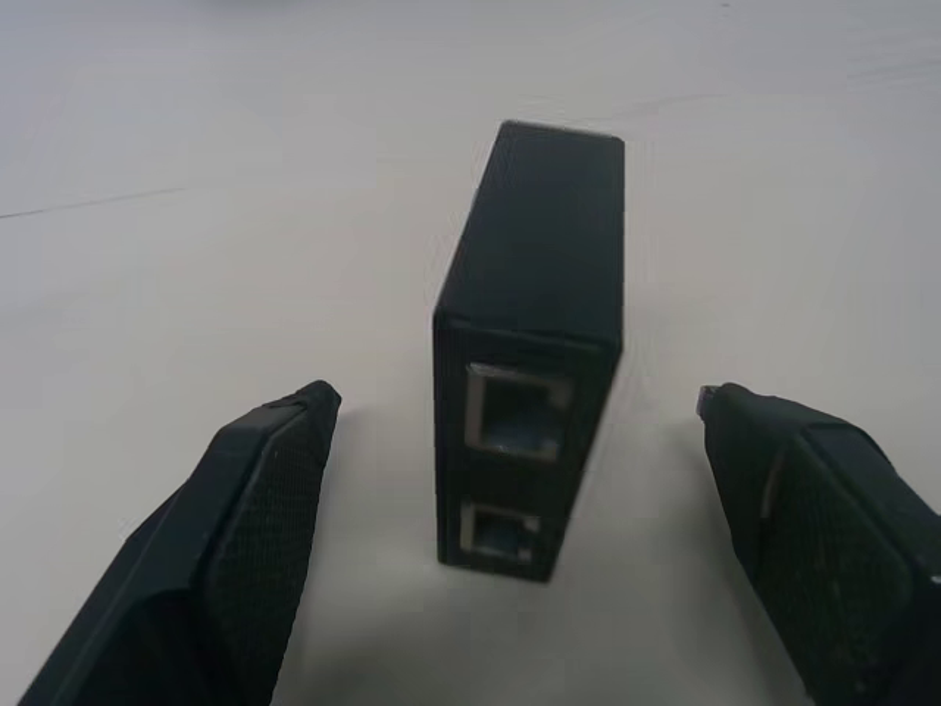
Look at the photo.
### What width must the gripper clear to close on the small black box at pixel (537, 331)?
approx. 2 centimetres

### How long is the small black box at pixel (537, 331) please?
approx. 7 centimetres

